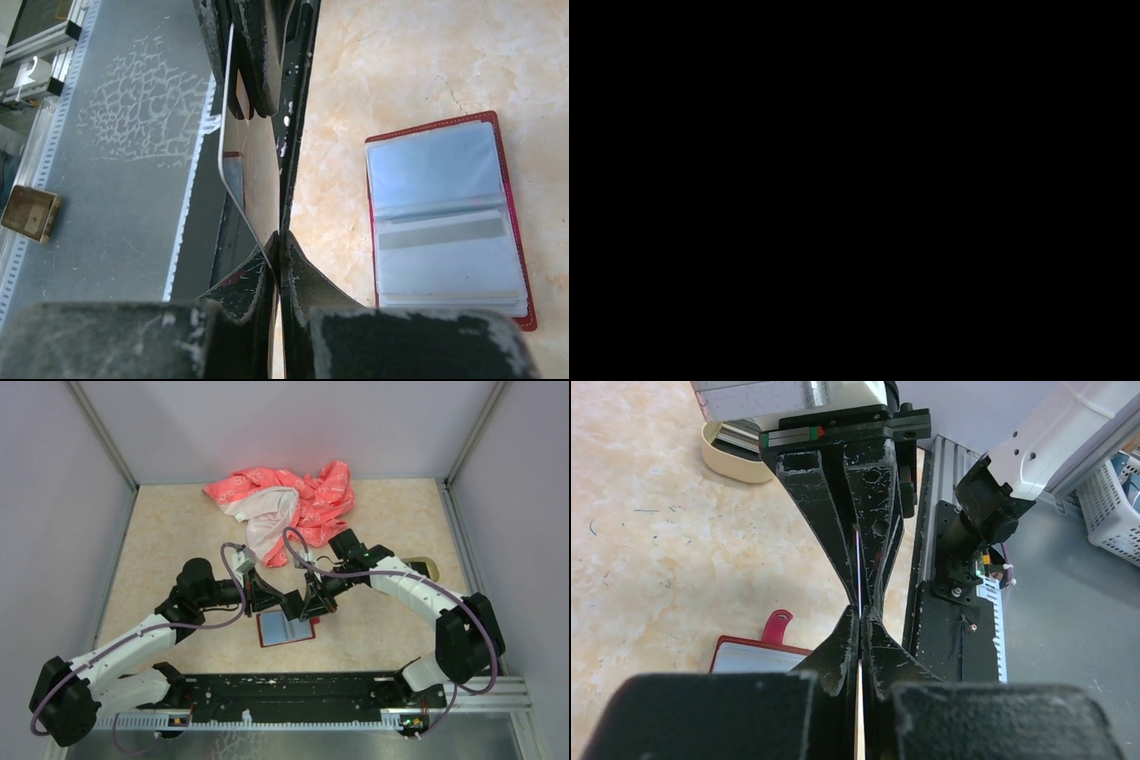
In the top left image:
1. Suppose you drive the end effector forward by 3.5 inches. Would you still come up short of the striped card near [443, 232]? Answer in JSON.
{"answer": false}
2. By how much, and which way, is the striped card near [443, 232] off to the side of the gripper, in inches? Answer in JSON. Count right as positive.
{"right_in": 4.6}
